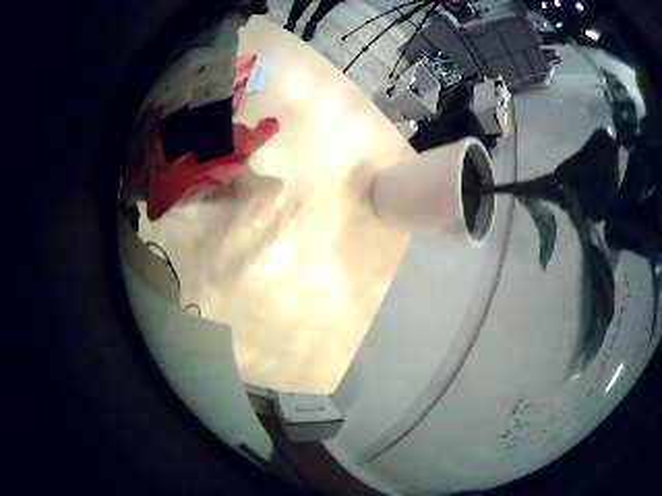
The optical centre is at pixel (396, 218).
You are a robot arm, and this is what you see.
Q1. If you measured from the camera, would the point at 441,156 or the point at 365,306 be closer?
A1. point at 441,156

Q2. what is distance of the point at 505,226 to the camera
(Unit: inches)
A2. 26.4

Q3. What's the distance to the point at 272,286 from the camera position (inches)?
A3. 8.6

Q4. Find the distance between the point at 334,253 and the camera. (Unit: inches)
A4. 11.7

Q5. how far past the point at 267,255 is the point at 462,273, depth-wise
(Unit: inches)
A5. 19.1

Q6. Judging from the image, how far is the point at 441,156 from the point at 365,306 (inches)?
A6. 14.5

